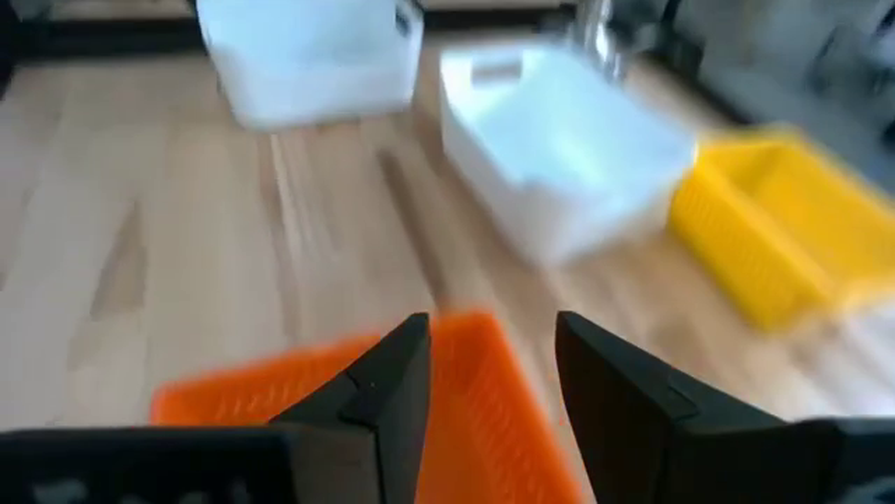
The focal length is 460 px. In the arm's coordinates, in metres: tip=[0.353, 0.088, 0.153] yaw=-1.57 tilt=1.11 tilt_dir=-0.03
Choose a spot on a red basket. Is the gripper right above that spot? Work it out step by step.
Red basket: at (448, 406)
Where the gripper would land: below the image
Offset right in the image: about -0.006 m
Offset up in the image: about 0.054 m
Image right, in the arm's axes = (cos(yaw), sin(yaw)) = (cos(-1.57), sin(-1.57)) = (0.001, -1.000)
Image up, in the arm's axes = (-sin(yaw), cos(yaw)) = (1.000, 0.001)
Move = offset right * image right + offset up * image up = -0.006 * (0.001, -1.000) + 0.054 * (1.000, 0.001) = (0.054, 0.006) m
Goal = tip + move = (0.353, 0.088) + (0.054, 0.006) = (0.407, 0.094) m
Distance to move = sqrt(0.054^2 + 0.006^2) = 0.054 m
Lined up (within 0.02 m)? 0.054 >= 0.02, so no
